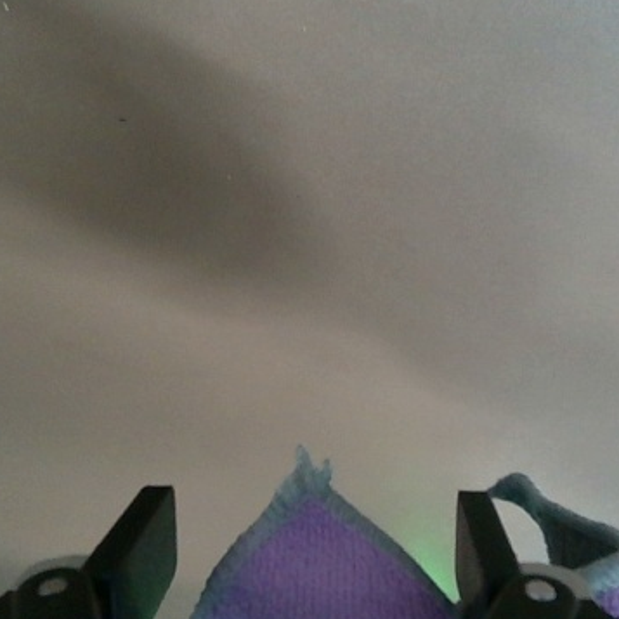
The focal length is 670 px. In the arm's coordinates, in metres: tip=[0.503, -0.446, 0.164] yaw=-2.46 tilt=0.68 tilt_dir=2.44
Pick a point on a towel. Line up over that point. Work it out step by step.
Towel: at (319, 602)
Where the gripper would land: (308, 487)
Offset right in the picture ≈ -0.001 m
Offset up in the picture ≈ 0.012 m, after correcting for the viewing angle (in raw pixels, the point is below the landing spot)
Picture right, in the arm's axes = (cos(yaw), sin(yaw)) = (cos(-2.46), sin(-2.46)) = (-0.777, -0.630)
Picture up, in the arm's axes = (-sin(yaw), cos(yaw)) = (0.630, -0.777)
Move = offset right · picture right + offset up · picture up = -0.001 · (-0.777, -0.630) + 0.012 · (0.630, -0.777) = (0.008, -0.009) m
Target = tip + move = (0.503, -0.446) + (0.008, -0.009) = (0.511, -0.455) m
Length of the move = √(0.008² + (-0.009)²) = 0.012 m
Lined up before the move (within 0.02 m)? 0.012 < 0.02, so yes
